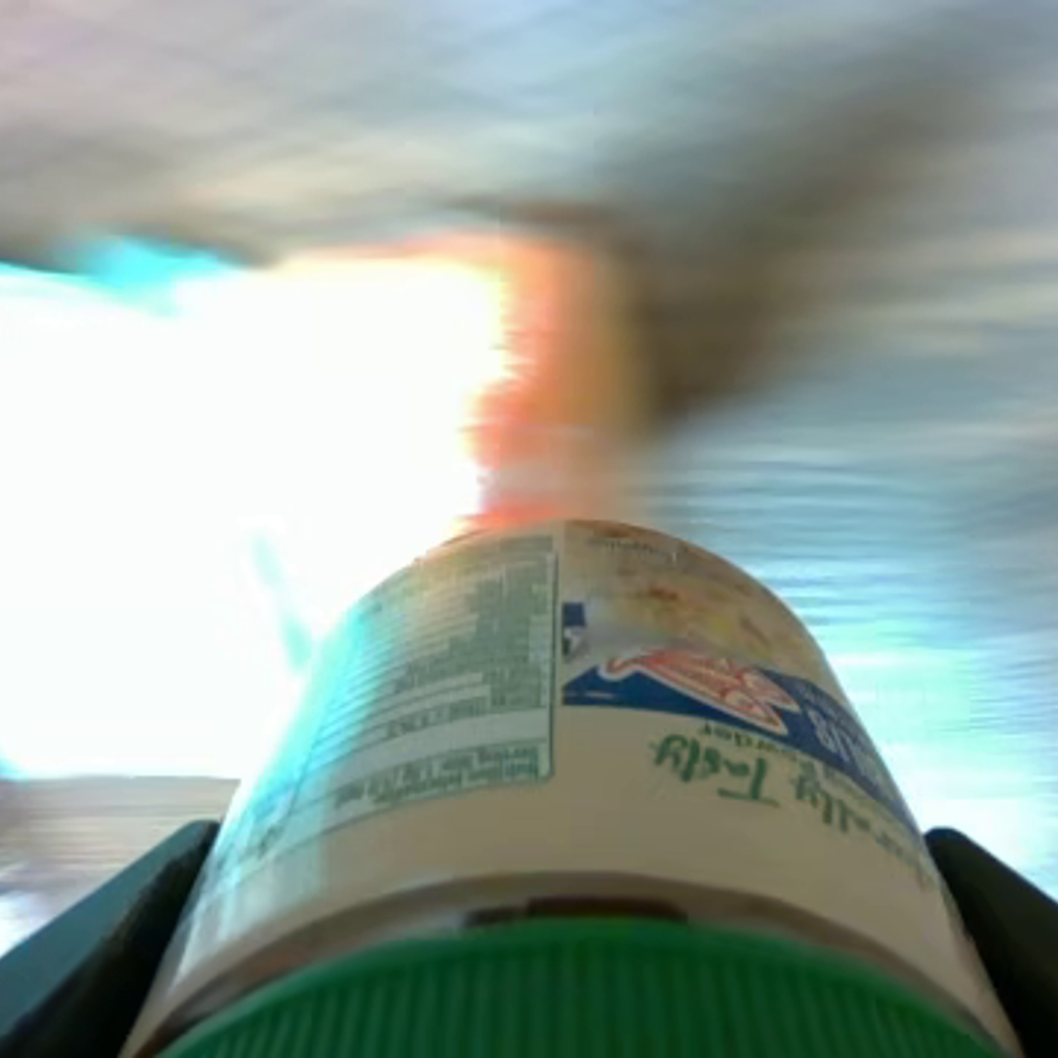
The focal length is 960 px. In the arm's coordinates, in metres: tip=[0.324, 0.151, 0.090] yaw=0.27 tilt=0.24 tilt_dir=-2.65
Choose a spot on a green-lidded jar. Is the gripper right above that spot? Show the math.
Green-lidded jar: at (571, 853)
Spot straight below the gripper: (709, 486)
Error right in the image: about 0.004 m
Error up in the image: about 0.026 m (measured in the arm's xy plane; from this camera angle, the point appears below the landing spot)
Image right, in the arm's axes = (cos(yaw), sin(yaw)) = (cos(0.27), sin(0.27)) = (0.964, 0.267)
Image up, in the arm's axes = (-sin(yaw), cos(yaw)) = (-0.267, 0.964)
Move = error right * image right + error up * image up = 0.004 * (0.964, 0.267) + 0.026 * (-0.267, 0.964) = (-0.003, 0.026) m
New position = tip + move = (0.324, 0.151) + (-0.003, 0.026) = (0.321, 0.177) m
Distance to move = sqrt((-0.003)^2 + 0.026^2) = 0.026 m
Lined up (within 0.02 m)? 0.026 >= 0.02, so no
